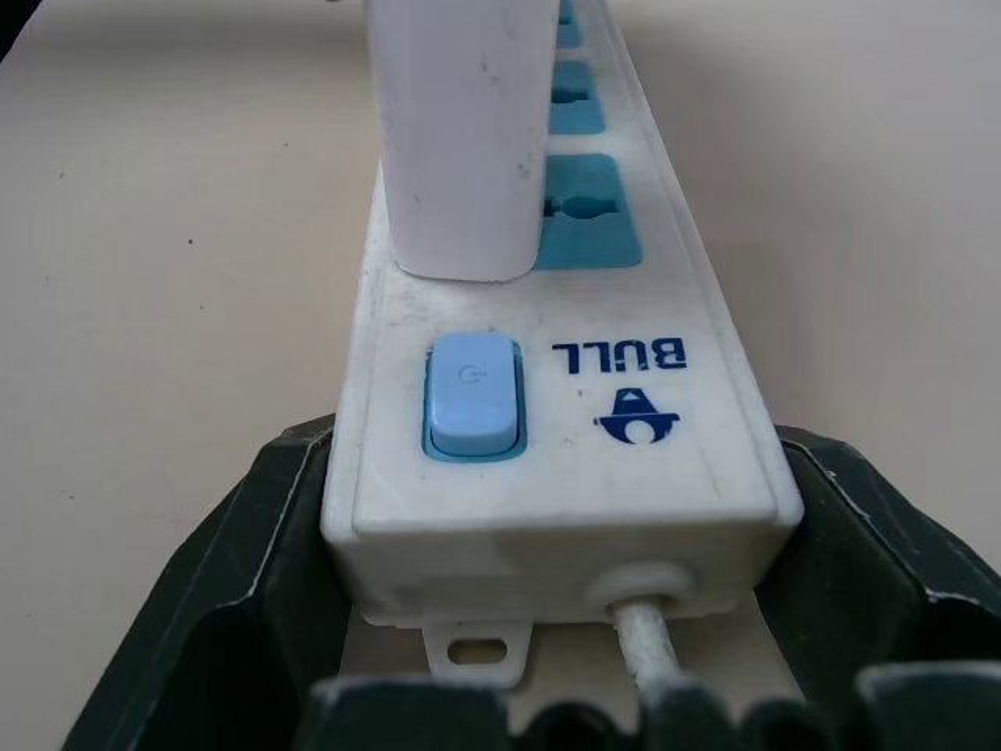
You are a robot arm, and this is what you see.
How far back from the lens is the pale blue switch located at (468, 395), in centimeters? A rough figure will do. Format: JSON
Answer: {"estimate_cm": 8}
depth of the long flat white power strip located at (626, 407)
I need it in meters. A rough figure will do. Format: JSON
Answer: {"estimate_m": 0.08}
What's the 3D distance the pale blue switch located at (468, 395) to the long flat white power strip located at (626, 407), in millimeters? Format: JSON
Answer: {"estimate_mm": 20}
